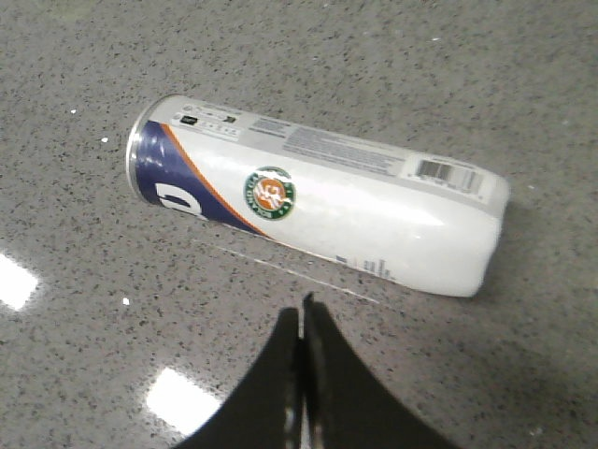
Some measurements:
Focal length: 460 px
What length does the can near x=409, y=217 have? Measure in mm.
About 203 millimeters
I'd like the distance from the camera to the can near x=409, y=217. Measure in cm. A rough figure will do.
About 22 centimeters
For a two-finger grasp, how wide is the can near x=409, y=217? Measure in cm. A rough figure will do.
About 7 centimeters
